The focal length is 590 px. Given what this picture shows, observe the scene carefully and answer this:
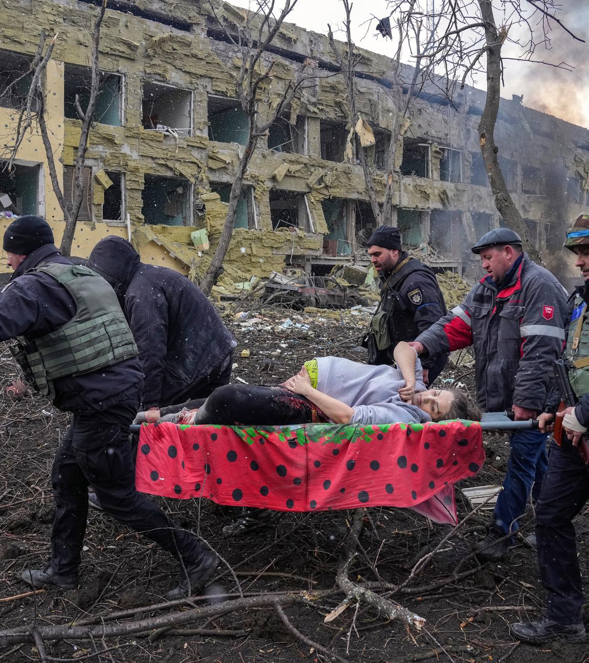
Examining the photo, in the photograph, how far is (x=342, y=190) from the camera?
22828 millimetres

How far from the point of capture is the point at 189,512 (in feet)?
13.1

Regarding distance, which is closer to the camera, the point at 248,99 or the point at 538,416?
the point at 538,416

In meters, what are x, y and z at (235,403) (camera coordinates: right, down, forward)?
(-0.31, 0.38, 3.09)

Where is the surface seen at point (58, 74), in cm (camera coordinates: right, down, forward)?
(-646, -701, 1620)

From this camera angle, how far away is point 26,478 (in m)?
4.76

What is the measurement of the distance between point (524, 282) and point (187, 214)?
17088 mm

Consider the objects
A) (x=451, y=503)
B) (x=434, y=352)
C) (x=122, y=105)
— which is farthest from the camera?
(x=122, y=105)

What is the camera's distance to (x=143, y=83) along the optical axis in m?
18.5

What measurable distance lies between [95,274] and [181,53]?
60.2 ft

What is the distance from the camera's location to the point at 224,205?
19578 mm

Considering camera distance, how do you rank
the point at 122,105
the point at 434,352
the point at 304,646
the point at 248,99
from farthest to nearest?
the point at 122,105, the point at 248,99, the point at 434,352, the point at 304,646

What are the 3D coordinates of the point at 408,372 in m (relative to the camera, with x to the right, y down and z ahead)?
(0.68, 0.24, 3.52)

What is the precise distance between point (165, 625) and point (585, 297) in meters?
2.45

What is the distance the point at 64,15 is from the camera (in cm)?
1686

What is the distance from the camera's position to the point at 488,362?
3723mm

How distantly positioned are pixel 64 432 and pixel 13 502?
1.45 meters

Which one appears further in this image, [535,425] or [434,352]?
[434,352]

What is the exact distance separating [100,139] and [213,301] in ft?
21.1

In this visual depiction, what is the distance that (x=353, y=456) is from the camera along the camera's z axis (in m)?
3.04

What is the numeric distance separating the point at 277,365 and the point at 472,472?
5.24m

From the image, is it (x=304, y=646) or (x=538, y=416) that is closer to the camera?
(x=304, y=646)

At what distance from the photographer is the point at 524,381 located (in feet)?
10.9
